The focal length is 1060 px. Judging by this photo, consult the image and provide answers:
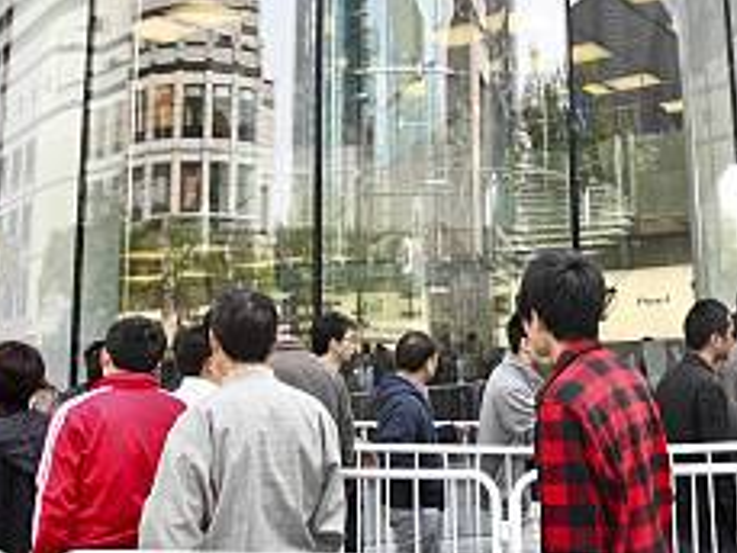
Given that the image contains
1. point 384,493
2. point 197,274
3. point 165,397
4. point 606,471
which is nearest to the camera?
point 606,471

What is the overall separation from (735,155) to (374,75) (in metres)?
4.07

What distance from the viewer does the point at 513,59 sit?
10.1 meters

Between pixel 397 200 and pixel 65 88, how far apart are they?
3.24 metres

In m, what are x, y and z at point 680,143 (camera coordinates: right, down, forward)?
(3.21, -1.37, 10.54)

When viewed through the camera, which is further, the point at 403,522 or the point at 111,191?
the point at 111,191

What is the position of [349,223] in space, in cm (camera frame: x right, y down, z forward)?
(-14, -50, 1004)

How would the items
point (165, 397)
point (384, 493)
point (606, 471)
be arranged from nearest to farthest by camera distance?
point (606, 471) → point (165, 397) → point (384, 493)

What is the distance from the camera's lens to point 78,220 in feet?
34.0

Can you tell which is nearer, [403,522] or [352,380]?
[403,522]

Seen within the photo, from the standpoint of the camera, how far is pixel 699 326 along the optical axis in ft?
16.6

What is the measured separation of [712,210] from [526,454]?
5662 millimetres

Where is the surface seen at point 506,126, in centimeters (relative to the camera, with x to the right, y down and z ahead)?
(134, -144, 1012)

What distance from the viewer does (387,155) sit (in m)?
10.1

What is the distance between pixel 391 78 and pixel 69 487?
6.61m

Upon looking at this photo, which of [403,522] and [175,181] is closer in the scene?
[403,522]

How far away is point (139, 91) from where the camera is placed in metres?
10.3

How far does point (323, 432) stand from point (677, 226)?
7430 millimetres

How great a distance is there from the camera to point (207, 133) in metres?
10.1

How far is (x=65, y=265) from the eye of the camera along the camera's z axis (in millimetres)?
10382

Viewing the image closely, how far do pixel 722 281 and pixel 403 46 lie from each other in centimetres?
403

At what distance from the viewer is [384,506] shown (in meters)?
6.48

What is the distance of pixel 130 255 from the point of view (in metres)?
10.2
